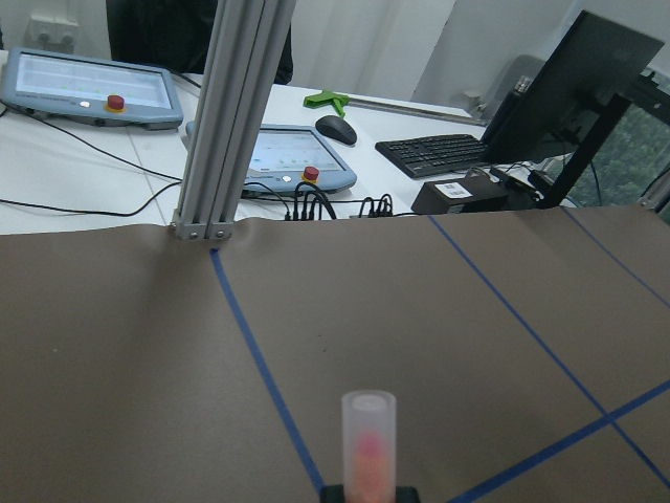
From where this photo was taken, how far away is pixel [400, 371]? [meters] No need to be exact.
About 0.54 m
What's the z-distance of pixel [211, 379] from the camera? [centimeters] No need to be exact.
About 45 cm
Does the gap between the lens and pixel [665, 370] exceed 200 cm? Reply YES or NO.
NO
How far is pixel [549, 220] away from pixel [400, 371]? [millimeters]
About 615 mm
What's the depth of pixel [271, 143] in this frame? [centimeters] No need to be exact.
About 99 cm
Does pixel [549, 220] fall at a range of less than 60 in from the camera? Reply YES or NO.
YES
